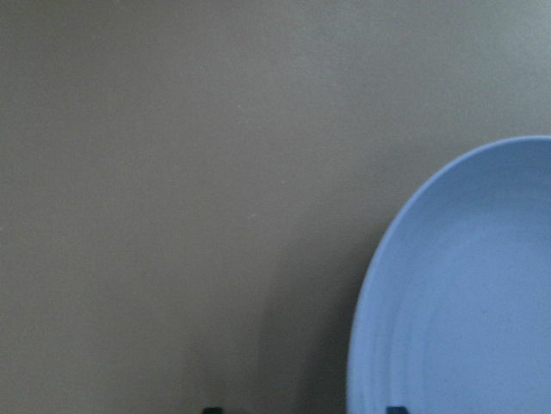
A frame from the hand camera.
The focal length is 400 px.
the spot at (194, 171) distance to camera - 17.6 centimeters
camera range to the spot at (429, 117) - 21.3 centimeters
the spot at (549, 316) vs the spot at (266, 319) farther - the spot at (549, 316)
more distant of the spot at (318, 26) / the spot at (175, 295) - the spot at (318, 26)
